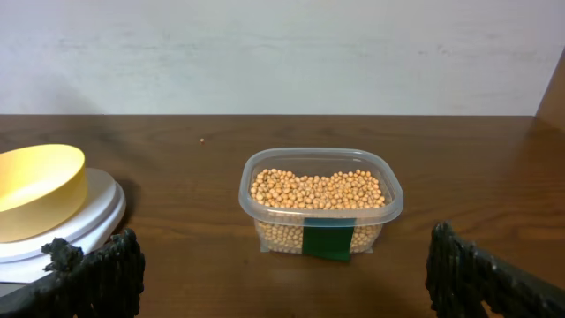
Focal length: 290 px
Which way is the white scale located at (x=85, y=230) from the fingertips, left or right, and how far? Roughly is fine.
Left: 8in
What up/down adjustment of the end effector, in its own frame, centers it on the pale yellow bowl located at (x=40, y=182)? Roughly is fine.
Down: 4in
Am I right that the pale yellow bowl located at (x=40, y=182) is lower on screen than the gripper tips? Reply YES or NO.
NO
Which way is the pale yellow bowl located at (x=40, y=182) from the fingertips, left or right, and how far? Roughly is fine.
Left: 11in
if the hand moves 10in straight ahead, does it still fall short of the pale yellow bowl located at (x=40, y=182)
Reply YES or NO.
NO
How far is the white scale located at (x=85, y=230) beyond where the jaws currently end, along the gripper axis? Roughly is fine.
6in
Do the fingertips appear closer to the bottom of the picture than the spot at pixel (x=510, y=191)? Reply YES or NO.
YES
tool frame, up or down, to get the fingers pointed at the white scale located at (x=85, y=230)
Down
